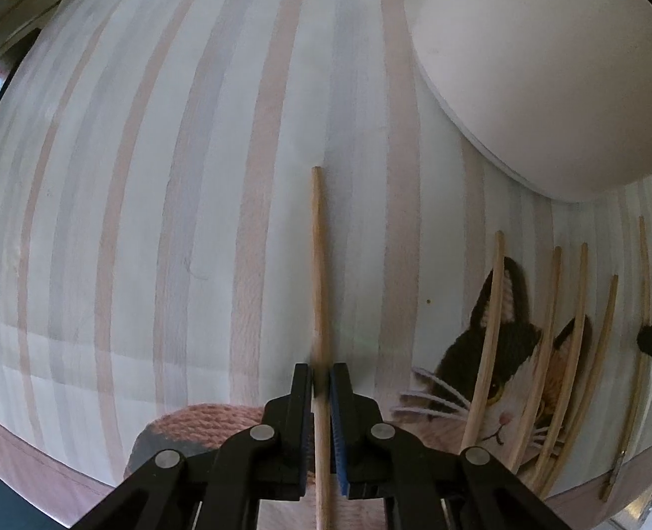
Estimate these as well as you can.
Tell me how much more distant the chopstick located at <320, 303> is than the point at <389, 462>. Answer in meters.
0.074 m
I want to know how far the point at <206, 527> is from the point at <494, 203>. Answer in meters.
0.181 m
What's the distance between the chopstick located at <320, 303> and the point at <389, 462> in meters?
0.082 m
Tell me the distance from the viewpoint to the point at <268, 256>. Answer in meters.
0.142 m
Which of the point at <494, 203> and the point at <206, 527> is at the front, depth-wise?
The point at <206, 527>
